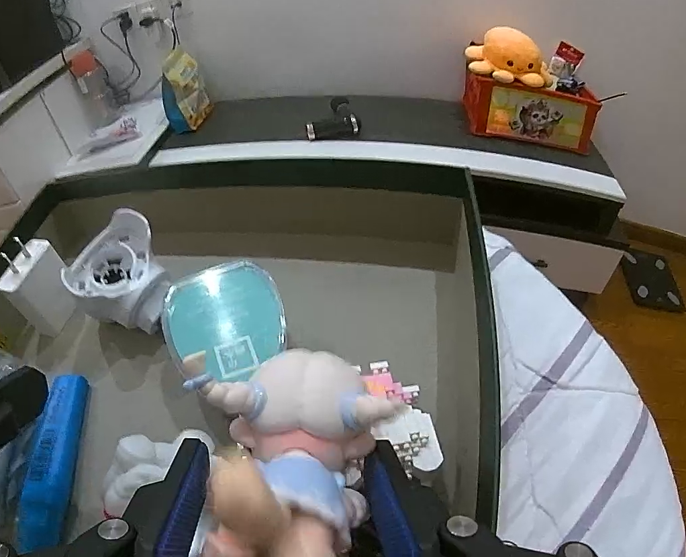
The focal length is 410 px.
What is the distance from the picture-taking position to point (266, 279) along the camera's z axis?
18.4 centimetres

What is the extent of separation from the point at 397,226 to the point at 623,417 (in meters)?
0.163

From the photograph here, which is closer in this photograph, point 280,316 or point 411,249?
point 280,316

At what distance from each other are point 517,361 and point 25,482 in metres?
0.253

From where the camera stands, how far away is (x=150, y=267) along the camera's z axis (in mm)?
197

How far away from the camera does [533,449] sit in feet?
0.537

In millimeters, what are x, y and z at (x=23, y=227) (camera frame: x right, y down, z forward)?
(-211, -44, 217)

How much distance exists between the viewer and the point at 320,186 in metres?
0.229

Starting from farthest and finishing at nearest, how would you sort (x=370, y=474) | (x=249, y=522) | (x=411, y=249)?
(x=411, y=249) → (x=370, y=474) → (x=249, y=522)

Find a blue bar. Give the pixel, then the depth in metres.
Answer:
(54, 449), 0.150 metres

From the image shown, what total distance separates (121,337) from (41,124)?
41.42 inches

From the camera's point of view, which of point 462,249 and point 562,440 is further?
point 462,249

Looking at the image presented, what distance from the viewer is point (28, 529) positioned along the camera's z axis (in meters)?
0.119

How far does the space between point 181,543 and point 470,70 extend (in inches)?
41.38

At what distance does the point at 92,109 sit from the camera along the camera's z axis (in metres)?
1.042

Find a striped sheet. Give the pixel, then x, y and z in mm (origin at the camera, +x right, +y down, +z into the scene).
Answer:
(582, 425), at (120, 65, 169)

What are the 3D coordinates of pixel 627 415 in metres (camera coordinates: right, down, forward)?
(0.153, 0.062, 0.171)

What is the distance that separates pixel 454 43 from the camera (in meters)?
0.977

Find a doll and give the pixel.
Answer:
(293,425)

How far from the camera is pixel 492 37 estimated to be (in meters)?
0.812
